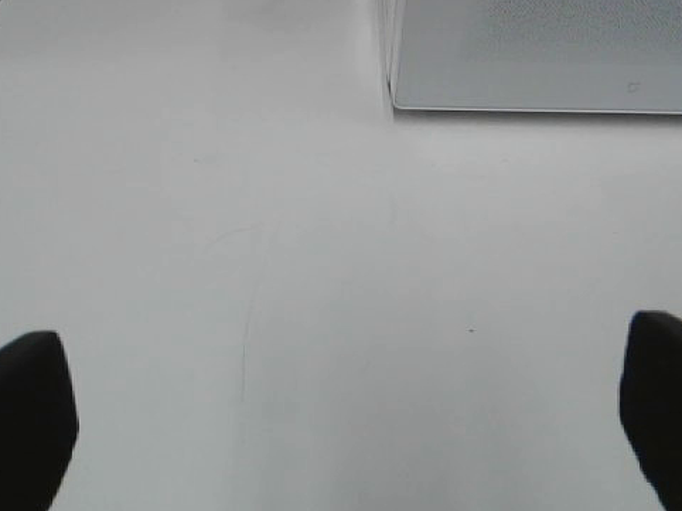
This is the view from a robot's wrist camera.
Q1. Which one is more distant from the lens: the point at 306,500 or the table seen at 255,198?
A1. table seen at 255,198

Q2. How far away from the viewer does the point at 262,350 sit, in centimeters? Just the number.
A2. 40.8

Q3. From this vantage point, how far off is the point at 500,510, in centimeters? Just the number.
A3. 35.4

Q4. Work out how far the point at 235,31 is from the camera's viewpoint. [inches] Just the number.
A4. 23.8

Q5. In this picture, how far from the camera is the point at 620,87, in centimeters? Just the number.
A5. 50.8

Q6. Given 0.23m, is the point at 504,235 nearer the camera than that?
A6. no

